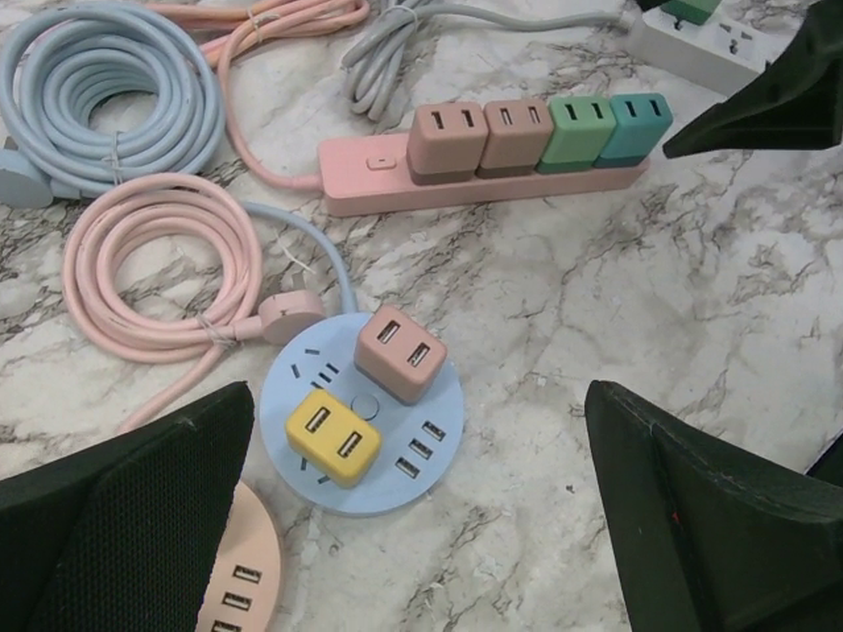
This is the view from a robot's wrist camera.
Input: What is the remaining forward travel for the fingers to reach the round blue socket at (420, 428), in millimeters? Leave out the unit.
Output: 70
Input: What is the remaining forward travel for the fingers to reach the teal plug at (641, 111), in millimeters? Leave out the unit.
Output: 247
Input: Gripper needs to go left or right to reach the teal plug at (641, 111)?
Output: right
